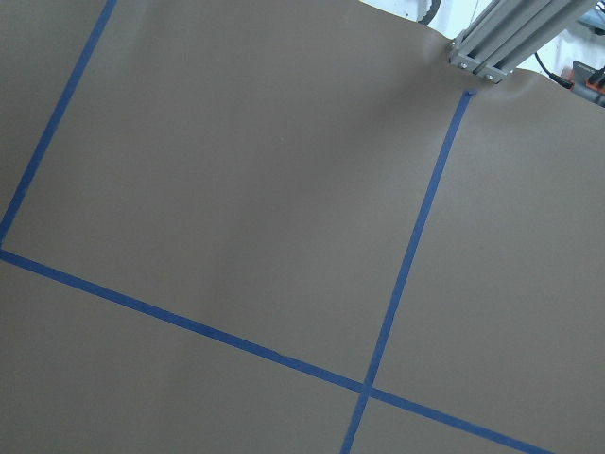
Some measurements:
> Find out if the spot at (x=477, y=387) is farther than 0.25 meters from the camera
yes
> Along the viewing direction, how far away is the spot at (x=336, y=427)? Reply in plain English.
Roughly 0.451 meters from the viewpoint.
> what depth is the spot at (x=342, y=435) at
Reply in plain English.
0.450 meters, roughly.
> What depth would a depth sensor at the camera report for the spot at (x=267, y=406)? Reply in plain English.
The spot at (x=267, y=406) sits about 0.445 meters away.
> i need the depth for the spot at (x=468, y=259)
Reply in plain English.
Its depth is about 0.485 meters.
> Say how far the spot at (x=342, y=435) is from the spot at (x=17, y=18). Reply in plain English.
Estimated: 0.550 meters.
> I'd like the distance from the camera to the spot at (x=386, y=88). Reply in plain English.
That's 0.493 meters.
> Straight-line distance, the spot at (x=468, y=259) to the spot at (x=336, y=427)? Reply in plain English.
0.228 meters or so.
